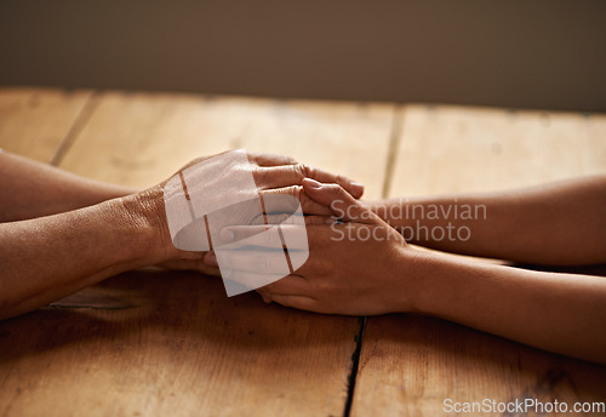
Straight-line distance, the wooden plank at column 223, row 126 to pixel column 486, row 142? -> approximately 22.8 cm
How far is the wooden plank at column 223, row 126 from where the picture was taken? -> approximately 77.0 cm
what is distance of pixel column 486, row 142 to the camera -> approximately 73.9 cm
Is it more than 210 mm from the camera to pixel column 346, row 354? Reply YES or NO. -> YES
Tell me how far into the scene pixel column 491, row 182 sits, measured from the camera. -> approximately 68.7 cm
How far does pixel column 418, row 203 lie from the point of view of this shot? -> approximately 60.6 cm
